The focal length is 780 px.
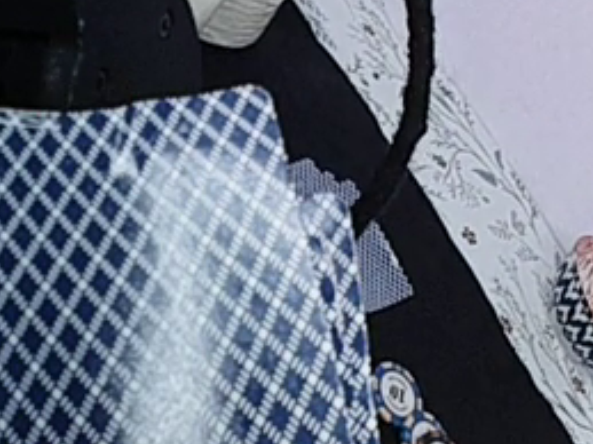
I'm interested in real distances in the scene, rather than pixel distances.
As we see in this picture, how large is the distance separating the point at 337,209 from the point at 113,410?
37 millimetres

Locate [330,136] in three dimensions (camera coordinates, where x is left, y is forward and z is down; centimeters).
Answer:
(-2.4, 53.9, -5.9)

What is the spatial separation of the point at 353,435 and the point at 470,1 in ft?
2.260

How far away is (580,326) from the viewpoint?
543 millimetres

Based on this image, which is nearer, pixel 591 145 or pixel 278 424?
pixel 278 424

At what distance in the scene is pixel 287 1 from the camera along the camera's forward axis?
24.06 inches

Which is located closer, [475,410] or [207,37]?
[475,410]

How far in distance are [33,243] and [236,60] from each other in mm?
460

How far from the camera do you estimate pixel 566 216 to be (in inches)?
26.92

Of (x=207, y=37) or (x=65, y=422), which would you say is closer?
(x=65, y=422)

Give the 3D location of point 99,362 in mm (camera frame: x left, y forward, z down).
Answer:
(19, 74, 14)

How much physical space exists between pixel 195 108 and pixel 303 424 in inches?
1.51

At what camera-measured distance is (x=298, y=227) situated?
90 millimetres

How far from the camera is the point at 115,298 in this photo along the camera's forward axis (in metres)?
0.078

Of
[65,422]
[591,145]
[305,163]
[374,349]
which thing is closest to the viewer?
[65,422]

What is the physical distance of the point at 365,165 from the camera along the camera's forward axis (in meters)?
0.542

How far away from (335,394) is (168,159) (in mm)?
32

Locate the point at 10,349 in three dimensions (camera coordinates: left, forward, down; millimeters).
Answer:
(27, 71, 12)

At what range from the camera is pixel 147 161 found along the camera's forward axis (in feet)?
0.281

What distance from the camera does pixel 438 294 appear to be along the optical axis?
515 mm

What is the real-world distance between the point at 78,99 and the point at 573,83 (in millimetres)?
618

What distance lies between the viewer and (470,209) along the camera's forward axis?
0.613 meters

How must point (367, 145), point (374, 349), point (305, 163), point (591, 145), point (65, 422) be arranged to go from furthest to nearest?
1. point (591, 145)
2. point (367, 145)
3. point (305, 163)
4. point (374, 349)
5. point (65, 422)
